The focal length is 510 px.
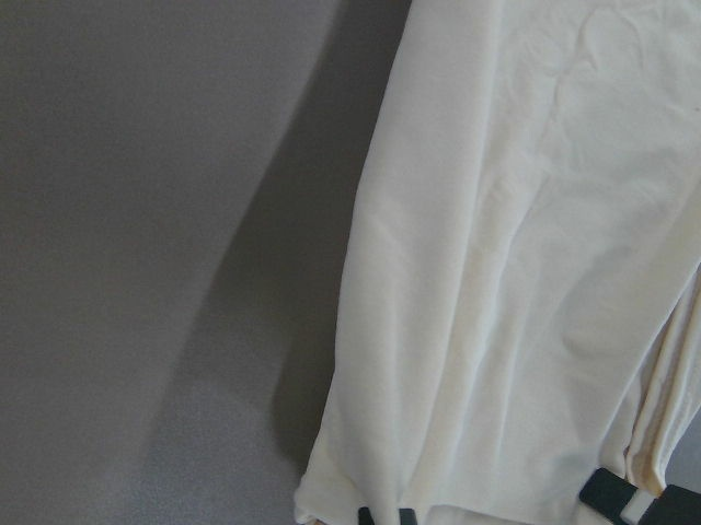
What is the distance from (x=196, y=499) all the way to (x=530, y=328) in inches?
6.32

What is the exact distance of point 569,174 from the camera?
238 mm

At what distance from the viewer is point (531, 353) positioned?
24.2 cm

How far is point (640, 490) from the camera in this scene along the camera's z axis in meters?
0.261

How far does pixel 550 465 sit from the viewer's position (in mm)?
252

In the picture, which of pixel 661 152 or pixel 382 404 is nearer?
pixel 382 404

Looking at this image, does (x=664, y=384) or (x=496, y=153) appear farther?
(x=664, y=384)

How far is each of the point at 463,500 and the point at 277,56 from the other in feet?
0.683

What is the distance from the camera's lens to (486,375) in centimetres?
23.1

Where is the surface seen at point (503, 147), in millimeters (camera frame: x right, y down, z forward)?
(65, -51, 218)

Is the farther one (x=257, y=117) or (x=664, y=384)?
(x=664, y=384)

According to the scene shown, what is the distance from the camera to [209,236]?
0.585 feet

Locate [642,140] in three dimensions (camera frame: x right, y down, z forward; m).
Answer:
(0.146, -0.063, 0.255)

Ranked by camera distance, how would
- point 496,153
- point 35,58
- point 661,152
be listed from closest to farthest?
point 35,58, point 496,153, point 661,152

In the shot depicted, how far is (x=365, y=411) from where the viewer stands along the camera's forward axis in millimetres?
157

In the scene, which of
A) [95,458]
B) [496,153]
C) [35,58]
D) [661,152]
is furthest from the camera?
[661,152]

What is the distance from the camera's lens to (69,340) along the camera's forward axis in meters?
0.165

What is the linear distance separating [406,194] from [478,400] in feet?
0.370

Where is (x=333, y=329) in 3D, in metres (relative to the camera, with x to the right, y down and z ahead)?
(-0.007, 0.026, 0.203)

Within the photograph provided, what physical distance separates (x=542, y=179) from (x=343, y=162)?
0.318ft

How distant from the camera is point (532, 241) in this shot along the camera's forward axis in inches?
9.16

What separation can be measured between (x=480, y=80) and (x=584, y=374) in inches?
6.14

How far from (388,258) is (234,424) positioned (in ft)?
0.287
